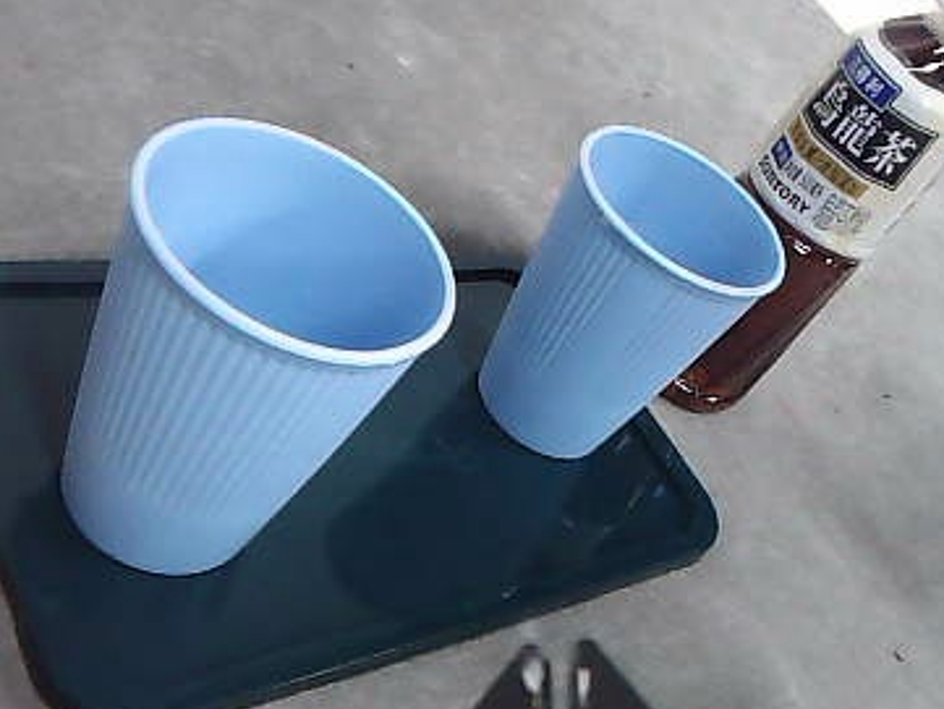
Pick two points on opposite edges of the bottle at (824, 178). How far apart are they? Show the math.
True size ~ 5.6 cm
Endpoints: (775, 136), (886, 232)
Size in the image = sqrt((886 - 775)**2 + (232 - 136)**2) = 147 px
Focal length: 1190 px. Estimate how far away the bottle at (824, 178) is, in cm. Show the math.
Depth = focal length * true size / size in the image = 1190 * 5.6 / 147 = 45.3 cm
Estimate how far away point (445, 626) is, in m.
0.374
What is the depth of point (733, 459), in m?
0.532
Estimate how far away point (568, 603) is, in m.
0.415
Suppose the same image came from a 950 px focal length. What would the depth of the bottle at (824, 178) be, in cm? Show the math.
Depth = focal length * true size / size in the image = 950 * 5.6 / 147 = 36.2 cm
